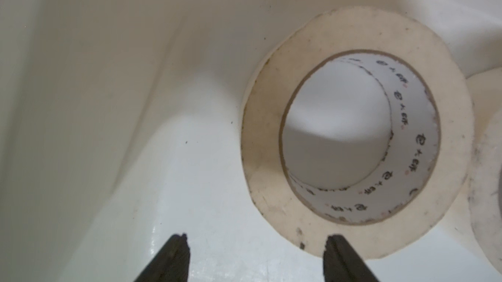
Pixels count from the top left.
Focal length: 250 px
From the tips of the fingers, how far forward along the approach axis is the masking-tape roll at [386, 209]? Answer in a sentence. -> Projected onto the approach axis, the distance from the fingertips to the masking-tape roll at [386, 209] comes to 30 mm.
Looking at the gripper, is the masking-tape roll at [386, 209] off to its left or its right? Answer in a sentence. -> The lateral correction needed for the masking-tape roll at [386, 209] is to the right.
